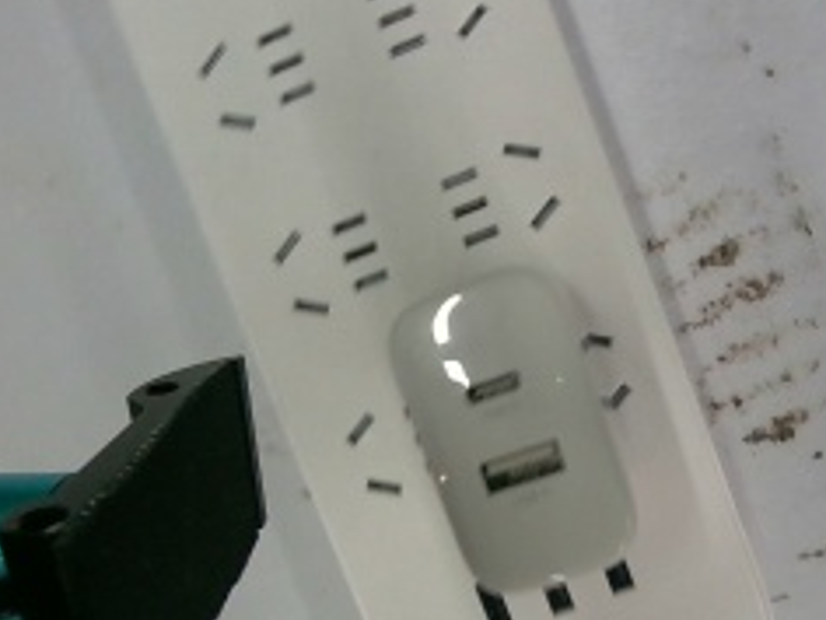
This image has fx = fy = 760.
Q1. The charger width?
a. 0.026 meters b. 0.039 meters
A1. b. 0.039 meters

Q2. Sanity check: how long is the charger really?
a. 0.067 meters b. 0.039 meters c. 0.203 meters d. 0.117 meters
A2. a. 0.067 meters

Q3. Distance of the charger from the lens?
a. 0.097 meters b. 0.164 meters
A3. b. 0.164 meters

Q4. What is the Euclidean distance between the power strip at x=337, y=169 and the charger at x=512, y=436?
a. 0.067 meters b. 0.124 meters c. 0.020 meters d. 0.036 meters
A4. a. 0.067 meters

